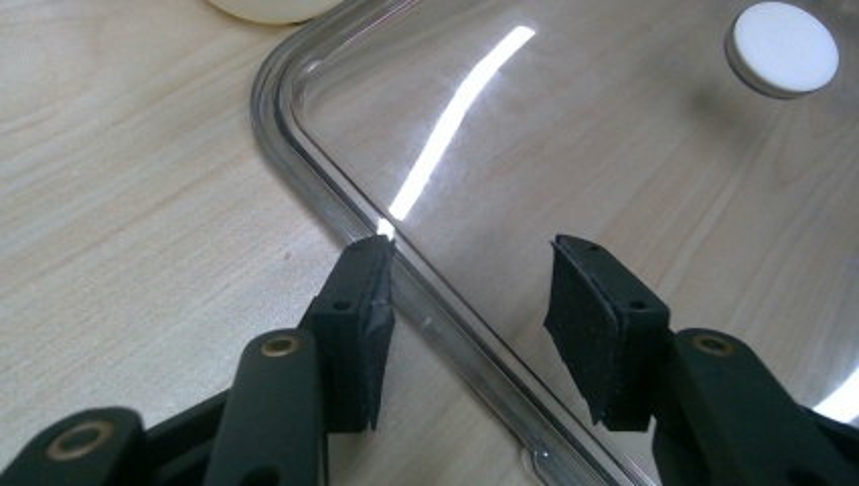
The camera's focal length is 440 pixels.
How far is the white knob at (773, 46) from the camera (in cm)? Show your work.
Physical size: about 3.5 cm
Edges: (732, 26), (832, 76)
Size in the image = sqrt((832 - 732)^2 + (76 - 26)^2) = 112 px
Depth = focal length * physical size / size in the image = 440 * 3.5 / 112 = 13.8 cm
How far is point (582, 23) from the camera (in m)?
0.18
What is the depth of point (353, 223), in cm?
12.1
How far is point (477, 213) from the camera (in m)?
0.13
